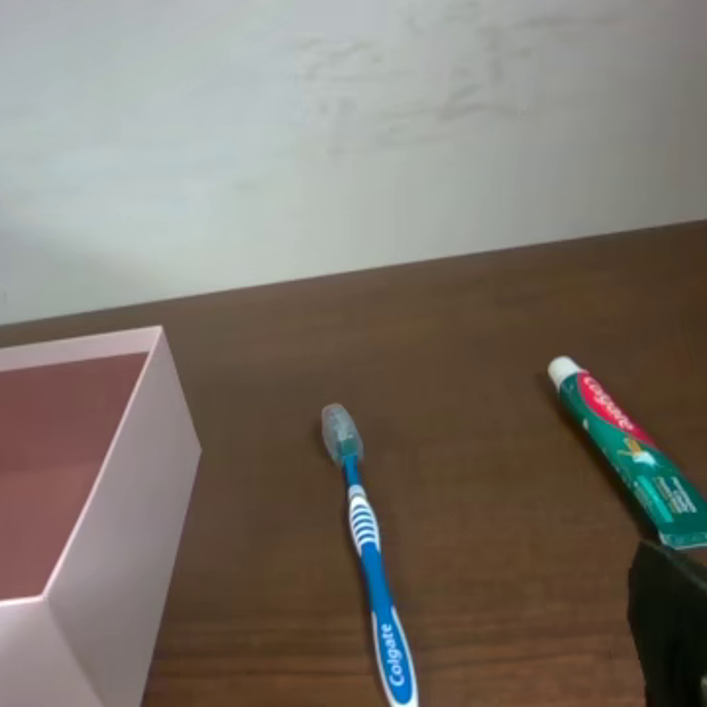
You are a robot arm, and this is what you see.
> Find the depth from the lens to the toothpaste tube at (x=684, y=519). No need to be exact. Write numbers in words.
Twenty-eight centimetres
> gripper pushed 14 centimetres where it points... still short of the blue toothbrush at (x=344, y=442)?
Yes
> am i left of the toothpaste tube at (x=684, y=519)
Yes
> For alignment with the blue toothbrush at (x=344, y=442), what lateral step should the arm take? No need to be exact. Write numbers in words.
Three centimetres right
